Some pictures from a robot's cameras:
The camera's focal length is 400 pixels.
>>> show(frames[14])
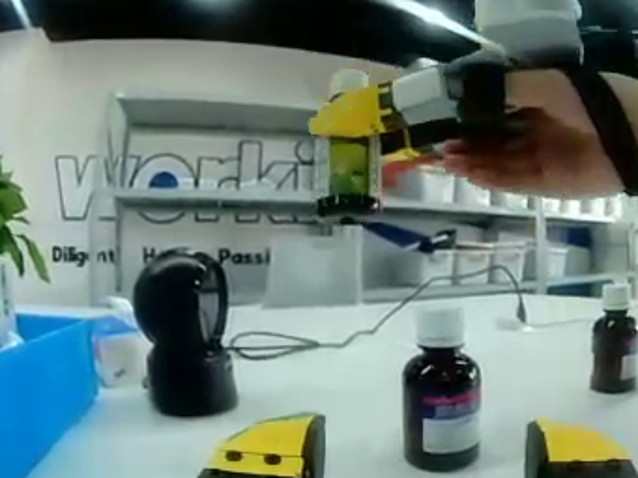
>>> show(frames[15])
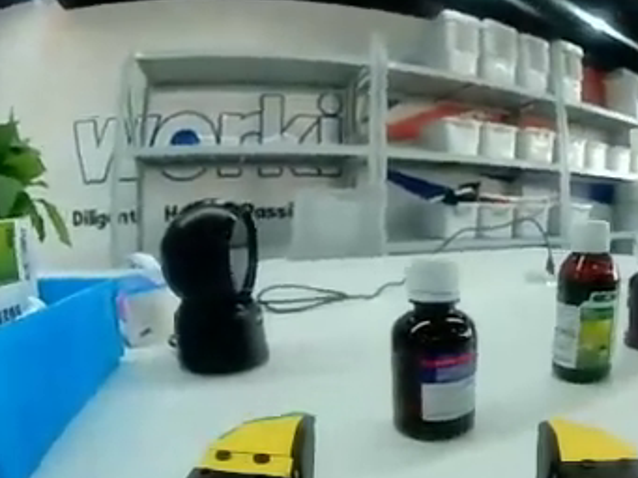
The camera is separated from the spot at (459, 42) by 234.9 centimetres.
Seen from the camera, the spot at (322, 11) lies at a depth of 271.6 centimetres.
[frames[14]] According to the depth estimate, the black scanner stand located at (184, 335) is 29.8 centimetres from the camera.
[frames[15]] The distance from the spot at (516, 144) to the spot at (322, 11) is 179.2 centimetres.
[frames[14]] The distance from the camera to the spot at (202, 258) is 32.5 centimetres.
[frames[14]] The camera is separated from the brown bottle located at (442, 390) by 19.3 centimetres.
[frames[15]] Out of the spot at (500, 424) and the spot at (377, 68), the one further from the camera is the spot at (377, 68).
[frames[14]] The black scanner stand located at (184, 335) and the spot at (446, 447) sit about 21.1 centimetres from each other.
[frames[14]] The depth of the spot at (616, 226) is 203.4 centimetres.
